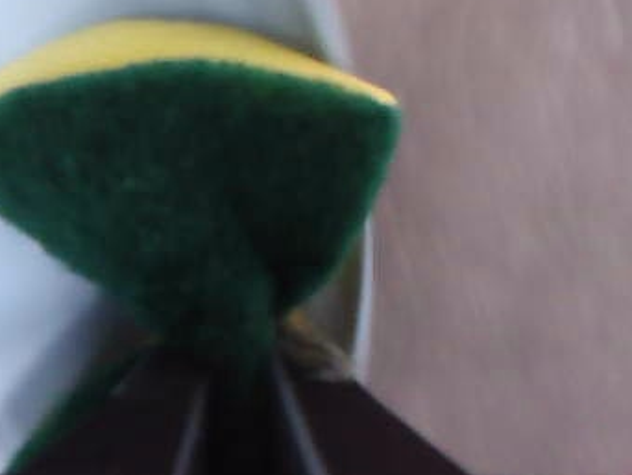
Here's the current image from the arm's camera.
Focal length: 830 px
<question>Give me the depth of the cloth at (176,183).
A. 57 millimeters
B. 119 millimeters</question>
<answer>B. 119 millimeters</answer>
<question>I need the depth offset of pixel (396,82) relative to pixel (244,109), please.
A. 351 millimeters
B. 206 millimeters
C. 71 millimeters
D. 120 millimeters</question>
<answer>B. 206 millimeters</answer>
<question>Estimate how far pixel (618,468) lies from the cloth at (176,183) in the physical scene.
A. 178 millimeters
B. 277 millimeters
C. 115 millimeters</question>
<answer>B. 277 millimeters</answer>
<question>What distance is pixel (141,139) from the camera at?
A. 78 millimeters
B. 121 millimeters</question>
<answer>B. 121 millimeters</answer>
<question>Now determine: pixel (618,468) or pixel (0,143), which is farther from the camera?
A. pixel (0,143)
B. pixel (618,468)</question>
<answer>B. pixel (618,468)</answer>
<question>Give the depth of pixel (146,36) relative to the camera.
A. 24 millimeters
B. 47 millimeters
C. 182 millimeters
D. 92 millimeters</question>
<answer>C. 182 millimeters</answer>
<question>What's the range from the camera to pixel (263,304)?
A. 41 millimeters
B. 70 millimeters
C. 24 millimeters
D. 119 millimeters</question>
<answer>D. 119 millimeters</answer>
